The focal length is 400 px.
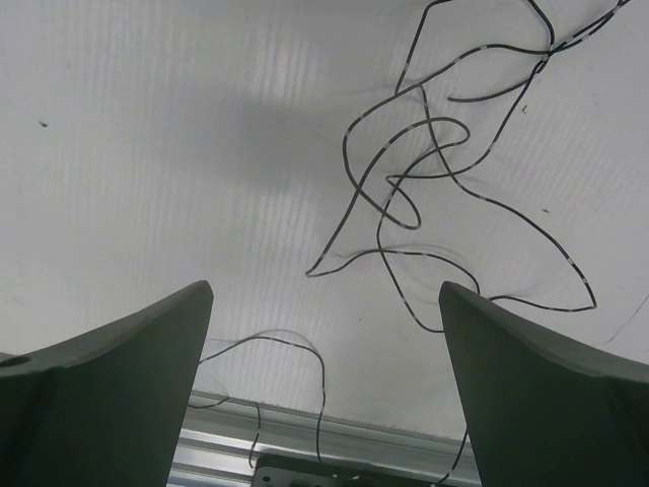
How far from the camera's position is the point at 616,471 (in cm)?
6.3

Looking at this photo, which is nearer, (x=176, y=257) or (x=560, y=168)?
(x=560, y=168)

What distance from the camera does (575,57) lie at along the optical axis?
7.07 inches

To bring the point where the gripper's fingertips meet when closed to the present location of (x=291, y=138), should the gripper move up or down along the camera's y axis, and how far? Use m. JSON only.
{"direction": "up", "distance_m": 0.074}

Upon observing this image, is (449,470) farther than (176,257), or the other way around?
(449,470)

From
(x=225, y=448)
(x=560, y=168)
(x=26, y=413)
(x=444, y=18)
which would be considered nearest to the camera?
(x=26, y=413)

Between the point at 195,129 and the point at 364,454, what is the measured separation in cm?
25.8

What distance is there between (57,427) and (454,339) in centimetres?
11.3

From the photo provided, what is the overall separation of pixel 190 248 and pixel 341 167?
0.104m

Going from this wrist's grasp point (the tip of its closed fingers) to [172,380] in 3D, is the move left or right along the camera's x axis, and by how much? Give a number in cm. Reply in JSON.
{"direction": "left", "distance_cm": 4.4}

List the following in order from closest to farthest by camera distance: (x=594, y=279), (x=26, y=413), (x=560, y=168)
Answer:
(x=26, y=413)
(x=560, y=168)
(x=594, y=279)

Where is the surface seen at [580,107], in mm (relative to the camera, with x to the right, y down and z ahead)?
(124, -68, 189)

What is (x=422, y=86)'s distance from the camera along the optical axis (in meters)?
0.188

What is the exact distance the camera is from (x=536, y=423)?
0.267 feet

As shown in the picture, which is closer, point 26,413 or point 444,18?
point 26,413

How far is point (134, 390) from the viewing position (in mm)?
92

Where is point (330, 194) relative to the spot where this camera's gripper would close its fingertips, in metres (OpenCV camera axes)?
(0.003, -0.046, 0.065)

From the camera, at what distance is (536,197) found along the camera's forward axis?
20.9 centimetres

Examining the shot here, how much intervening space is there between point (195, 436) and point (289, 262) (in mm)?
171

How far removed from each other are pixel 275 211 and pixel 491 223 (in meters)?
0.121

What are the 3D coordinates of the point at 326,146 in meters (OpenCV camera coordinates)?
(0.000, -0.052, 0.203)

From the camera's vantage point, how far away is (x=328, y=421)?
29.6cm

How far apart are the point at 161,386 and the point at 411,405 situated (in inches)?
8.68

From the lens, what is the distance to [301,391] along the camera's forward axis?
0.939ft

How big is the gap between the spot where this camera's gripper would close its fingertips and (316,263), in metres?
0.086

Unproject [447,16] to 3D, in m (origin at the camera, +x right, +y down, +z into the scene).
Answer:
(0.054, -0.103, 0.175)

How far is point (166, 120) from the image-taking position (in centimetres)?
20.5
